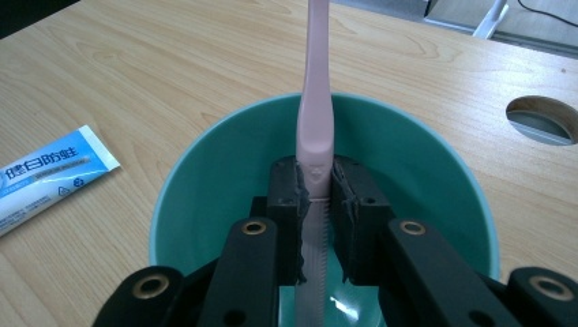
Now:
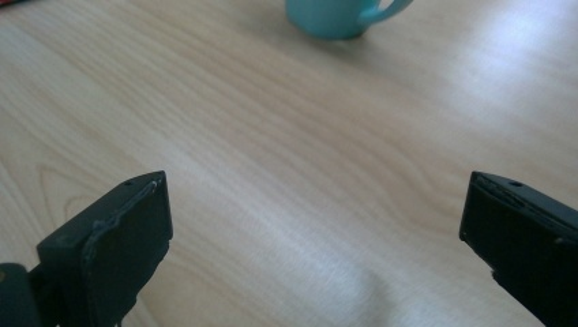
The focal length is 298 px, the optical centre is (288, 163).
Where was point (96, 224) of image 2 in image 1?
on the gripper
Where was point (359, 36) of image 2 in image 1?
out of view
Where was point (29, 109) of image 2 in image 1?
out of view
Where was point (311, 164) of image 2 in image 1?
out of view
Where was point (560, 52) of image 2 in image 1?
out of view
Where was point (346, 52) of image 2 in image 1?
out of view
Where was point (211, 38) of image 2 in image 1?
out of view
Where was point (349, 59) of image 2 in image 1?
out of view
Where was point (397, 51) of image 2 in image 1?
out of view
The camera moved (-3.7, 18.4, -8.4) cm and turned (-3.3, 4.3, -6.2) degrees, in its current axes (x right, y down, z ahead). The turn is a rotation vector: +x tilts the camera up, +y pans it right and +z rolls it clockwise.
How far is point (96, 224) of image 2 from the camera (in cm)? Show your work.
Same point in image 1: it moves with the camera, so can't triangulate
Estimated depth ≈ 5.8 cm
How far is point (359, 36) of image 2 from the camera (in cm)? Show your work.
Same point in image 1: out of view, so can't triangulate
Estimated depth ≈ 23.3 cm
